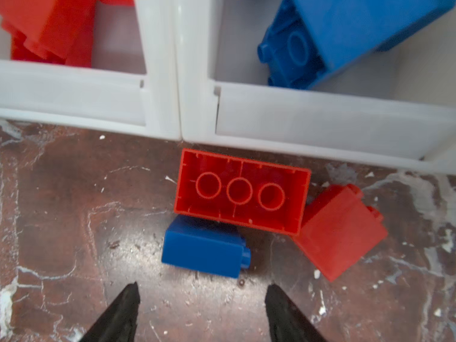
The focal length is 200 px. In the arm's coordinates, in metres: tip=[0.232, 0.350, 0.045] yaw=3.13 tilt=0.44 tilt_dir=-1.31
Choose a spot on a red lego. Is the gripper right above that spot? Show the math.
Red lego: at (234, 190)
Where the gripper would land: (204, 259)
Error right in the picture: about 0.018 m
Error up in the picture: about 0.043 m
Picture right, in the arm's axes = (cos(yaw), sin(yaw)) = (cos(3.13), sin(3.13)) = (-1.000, 0.012)
Picture up, in the arm's axes = (-sin(yaw), cos(yaw)) = (-0.012, -1.000)
Move = error right * picture right + error up * picture up = 0.018 * (-1.000, 0.012) + 0.043 * (-0.012, -1.000) = (-0.019, -0.043) m
Target = tip + move = (0.232, 0.350) + (-0.019, -0.043) = (0.213, 0.307) m
Length of the move = sqrt((-0.019)^2 + (-0.043)^2) = 0.047 m
Lined up (within 0.02 m)? 0.047 >= 0.02, so no
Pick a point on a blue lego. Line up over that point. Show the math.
Blue lego: at (204, 245)
Where the gripper would land: (204, 259)
Error right in the picture: about 0.003 m
Error up in the picture: about 0.019 m
Picture right, in the arm's axes = (cos(yaw), sin(yaw)) = (cos(3.13), sin(3.13)) = (-1.000, 0.012)
Picture up, in the arm's axes = (-sin(yaw), cos(yaw)) = (-0.012, -1.000)
Move = error right * picture right + error up * picture up = 0.003 * (-1.000, 0.012) + 0.019 * (-0.012, -1.000) = (-0.003, -0.019) m
Target = tip + move = (0.232, 0.350) + (-0.003, -0.019) = (0.229, 0.331) m
Length of the move = sqrt((-0.003)^2 + (-0.019)^2) = 0.019 m
Already lined up (within 0.02 m)? 0.019 < 0.02, so yes
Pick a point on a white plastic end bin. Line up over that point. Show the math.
White plastic end bin: at (120, 96)
Where the gripper would land: (204, 259)
Error right in the picture: about -0.032 m
Error up in the picture: about 0.083 m
Picture right, in the arm's axes = (cos(yaw), sin(yaw)) = (cos(3.13), sin(3.13)) = (-1.000, 0.012)
Picture up, in the arm's axes = (-sin(yaw), cos(yaw)) = (-0.012, -1.000)
Move = error right * picture right + error up * picture up = -0.032 * (-1.000, 0.012) + 0.083 * (-0.012, -1.000) = (0.031, -0.083) m
Target = tip + move = (0.232, 0.350) + (0.031, -0.083) = (0.263, 0.267) m
Length of the move = sqrt(0.031^2 + (-0.083)^2) = 0.089 m
Already lined up (within 0.02 m)? 0.089 >= 0.02, so no
